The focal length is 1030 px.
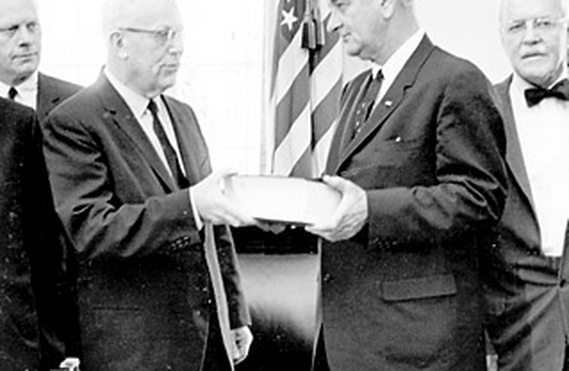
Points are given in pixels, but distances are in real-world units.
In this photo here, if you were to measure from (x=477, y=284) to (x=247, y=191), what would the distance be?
31.3 inches

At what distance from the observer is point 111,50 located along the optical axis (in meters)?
2.70

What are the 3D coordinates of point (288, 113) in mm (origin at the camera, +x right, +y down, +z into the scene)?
(10, -212, 3016)

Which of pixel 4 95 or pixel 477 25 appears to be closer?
pixel 4 95

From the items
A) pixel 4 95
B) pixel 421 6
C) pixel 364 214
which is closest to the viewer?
pixel 364 214

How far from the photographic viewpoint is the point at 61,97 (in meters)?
3.05

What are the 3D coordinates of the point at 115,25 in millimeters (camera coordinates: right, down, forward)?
(-437, -412, 2648)

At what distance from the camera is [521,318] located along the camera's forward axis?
2946 mm

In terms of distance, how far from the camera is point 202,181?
256cm

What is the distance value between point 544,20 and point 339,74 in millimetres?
750

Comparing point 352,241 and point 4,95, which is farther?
point 4,95

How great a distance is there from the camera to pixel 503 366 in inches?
117

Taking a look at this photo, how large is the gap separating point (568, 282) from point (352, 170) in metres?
0.72

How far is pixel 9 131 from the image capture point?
2.71 meters

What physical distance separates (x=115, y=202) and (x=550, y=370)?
1309 millimetres

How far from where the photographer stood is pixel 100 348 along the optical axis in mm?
2706

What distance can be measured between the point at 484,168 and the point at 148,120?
886mm

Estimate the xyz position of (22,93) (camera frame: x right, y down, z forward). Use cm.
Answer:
(-81, -28, 317)

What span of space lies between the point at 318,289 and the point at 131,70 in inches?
32.3

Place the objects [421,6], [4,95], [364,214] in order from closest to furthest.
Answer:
[364,214] → [4,95] → [421,6]

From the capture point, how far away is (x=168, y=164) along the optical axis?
270 centimetres

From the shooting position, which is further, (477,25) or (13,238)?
(477,25)

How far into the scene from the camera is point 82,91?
2739 mm
